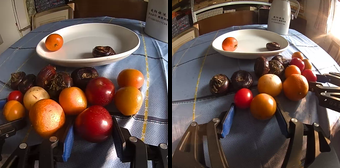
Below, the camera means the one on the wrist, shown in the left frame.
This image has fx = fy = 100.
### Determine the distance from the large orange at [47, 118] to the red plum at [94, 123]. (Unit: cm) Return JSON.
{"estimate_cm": 4.6}

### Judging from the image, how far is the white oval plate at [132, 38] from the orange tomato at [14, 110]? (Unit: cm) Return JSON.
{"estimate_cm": 28.9}

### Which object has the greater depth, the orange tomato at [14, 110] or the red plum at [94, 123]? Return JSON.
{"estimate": "orange tomato"}

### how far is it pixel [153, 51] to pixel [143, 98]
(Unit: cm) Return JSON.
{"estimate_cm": 17.4}

